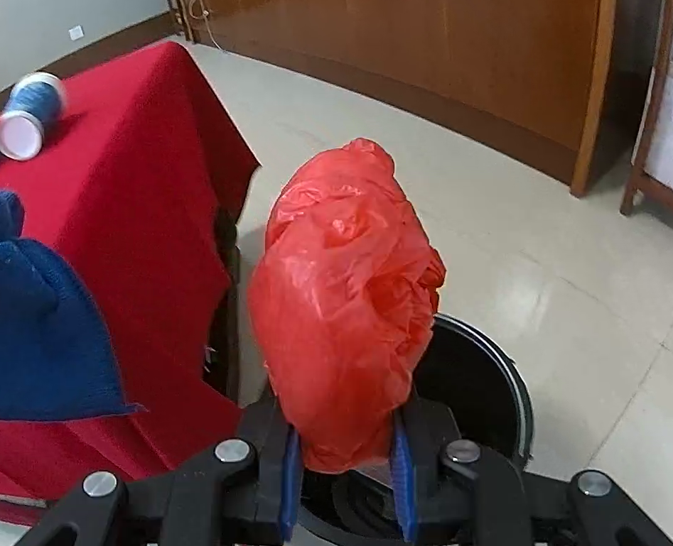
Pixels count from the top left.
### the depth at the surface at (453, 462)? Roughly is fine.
I'd say 7 centimeters.

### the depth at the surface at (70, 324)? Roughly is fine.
I'd say 13 centimeters.

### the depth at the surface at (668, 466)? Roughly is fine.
I'd say 46 centimeters.

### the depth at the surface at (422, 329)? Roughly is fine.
I'd say 9 centimeters.

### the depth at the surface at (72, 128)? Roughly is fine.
I'd say 37 centimeters.

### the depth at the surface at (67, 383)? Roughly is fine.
I'd say 13 centimeters.

